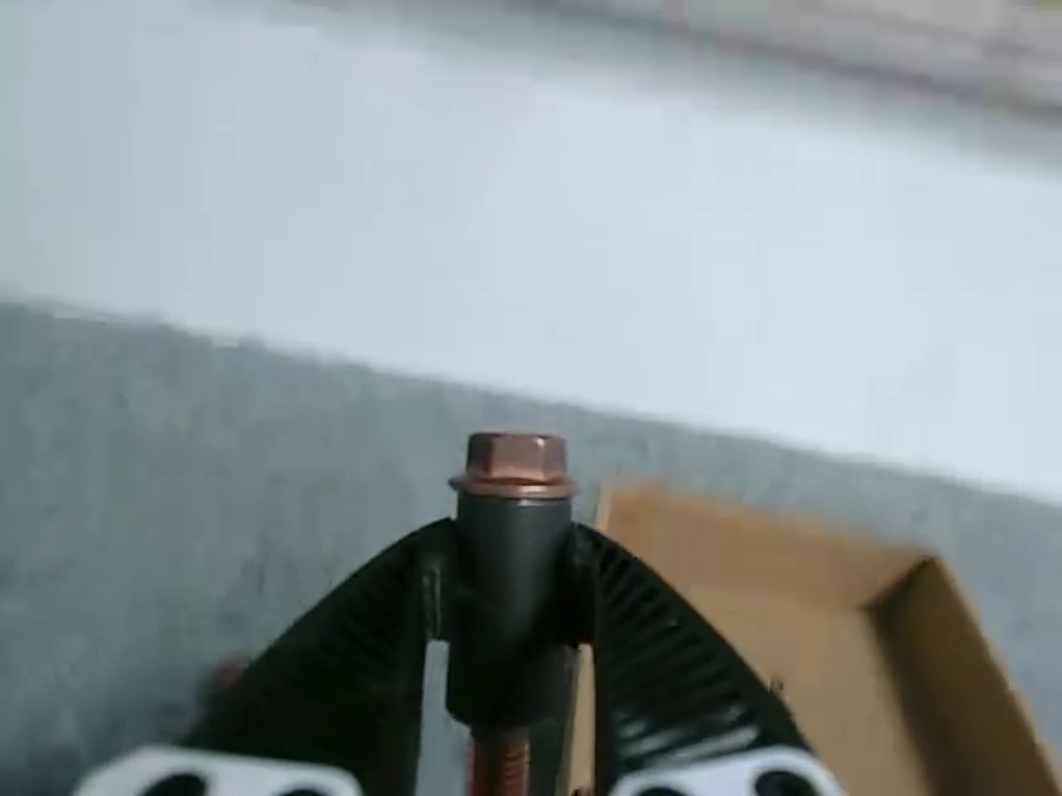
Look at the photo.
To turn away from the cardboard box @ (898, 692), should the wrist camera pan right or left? left
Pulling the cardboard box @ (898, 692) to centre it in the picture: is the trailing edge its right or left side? right
